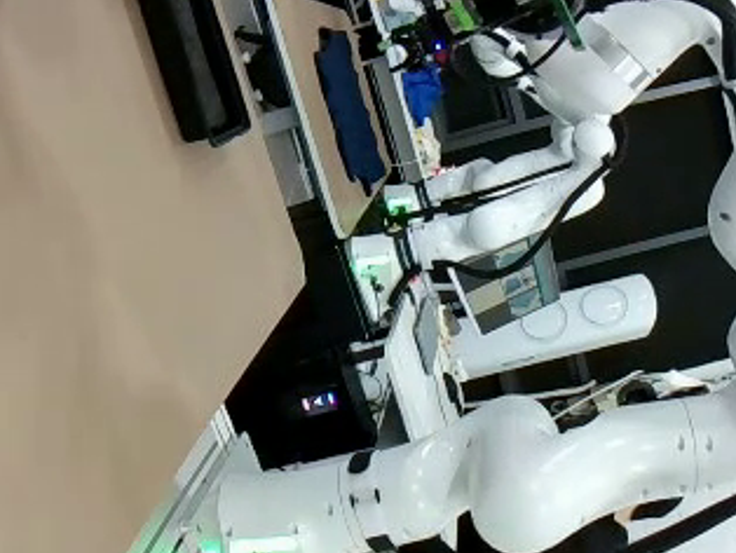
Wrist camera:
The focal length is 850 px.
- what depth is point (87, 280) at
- roughly 20.7 inches
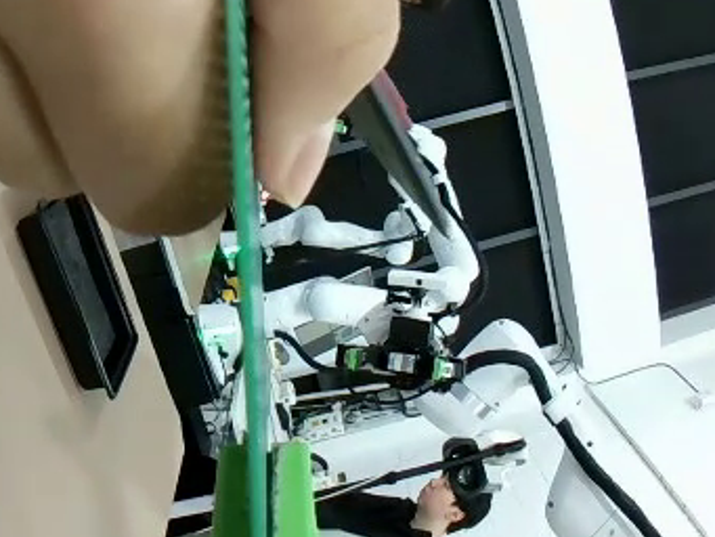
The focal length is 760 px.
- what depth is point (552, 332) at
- roughly 203.8 inches
